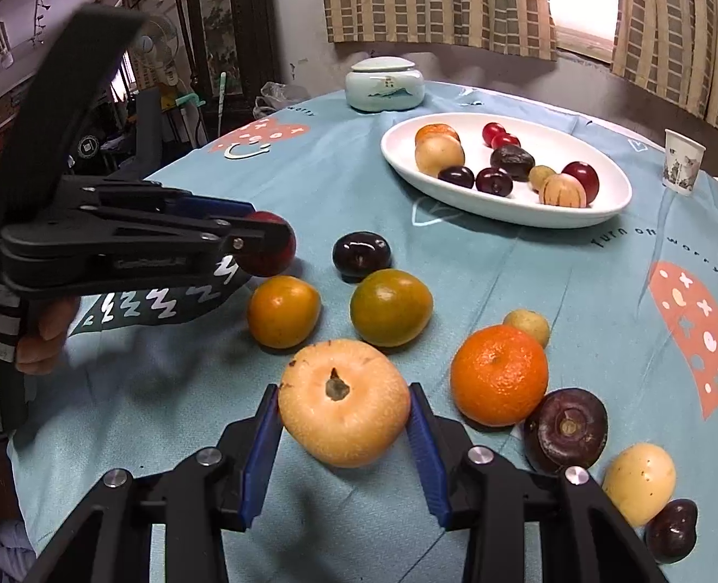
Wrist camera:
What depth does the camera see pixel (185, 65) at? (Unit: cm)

Its depth is about 149.3 centimeters.

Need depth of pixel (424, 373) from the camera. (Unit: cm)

Depth: 15.9 centimeters.

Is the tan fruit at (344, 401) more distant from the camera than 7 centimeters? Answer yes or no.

yes

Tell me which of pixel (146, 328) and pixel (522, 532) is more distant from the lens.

Pixel (146, 328) is further.

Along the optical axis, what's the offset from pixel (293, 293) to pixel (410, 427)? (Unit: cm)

My estimate is -6.3 centimeters.

